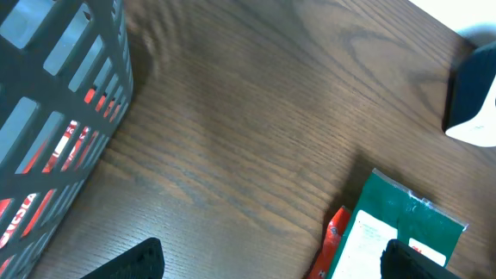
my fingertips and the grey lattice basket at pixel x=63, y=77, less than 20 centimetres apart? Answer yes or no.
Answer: Yes
